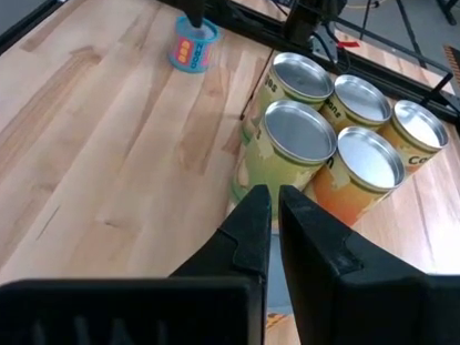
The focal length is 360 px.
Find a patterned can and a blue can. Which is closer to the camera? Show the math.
Patterned can: at (292, 143), depth ≈ 29.1 cm
Blue can: at (188, 54), depth ≈ 50.8 cm
Comparison: 29.1 < 50.8
Closer to the camera: patterned can
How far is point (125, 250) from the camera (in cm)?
32.8
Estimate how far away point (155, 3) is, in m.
0.616
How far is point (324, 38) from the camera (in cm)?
68.3
